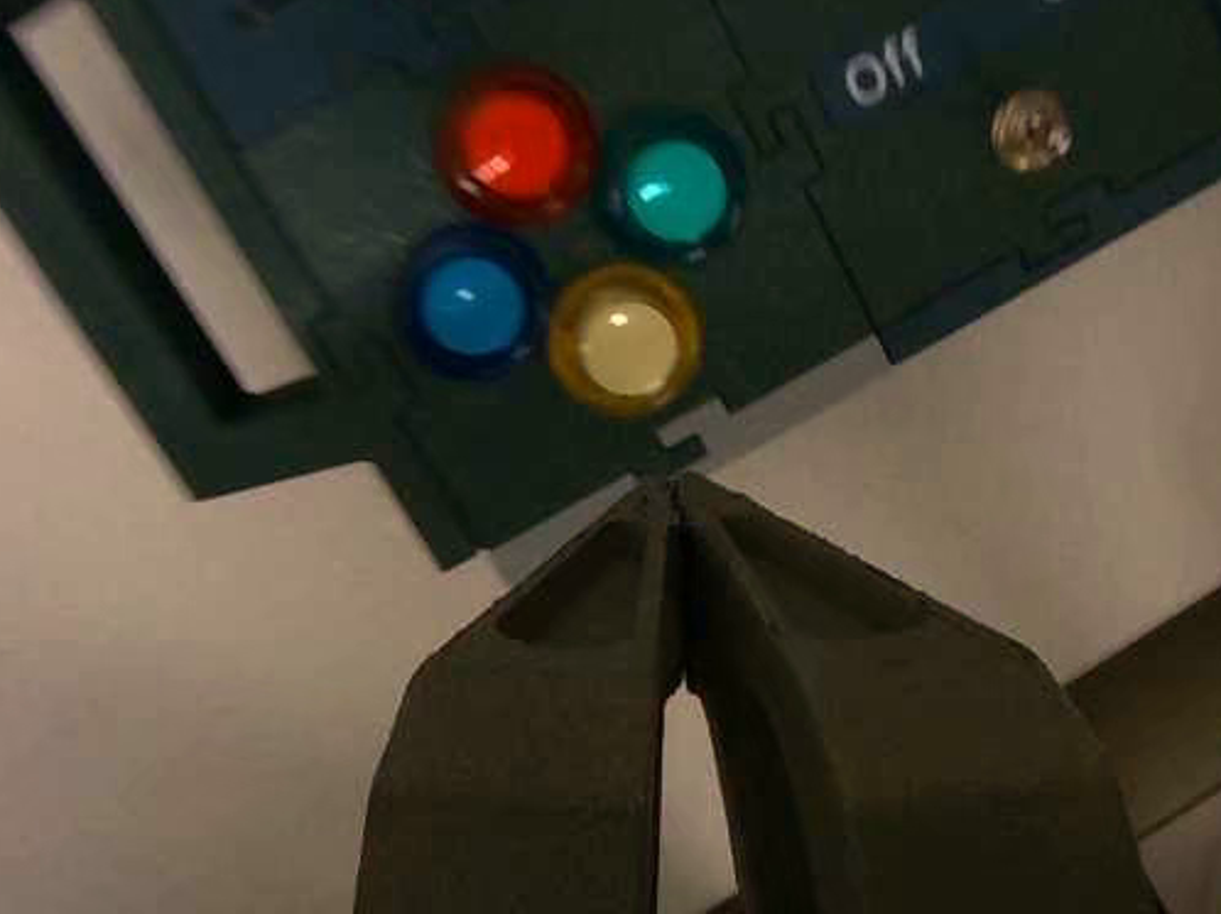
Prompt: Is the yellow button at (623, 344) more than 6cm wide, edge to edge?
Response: Nope

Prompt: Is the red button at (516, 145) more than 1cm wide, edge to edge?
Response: Yep

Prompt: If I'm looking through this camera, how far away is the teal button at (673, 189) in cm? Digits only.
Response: 21.5

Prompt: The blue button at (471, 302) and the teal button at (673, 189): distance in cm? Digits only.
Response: 4.6

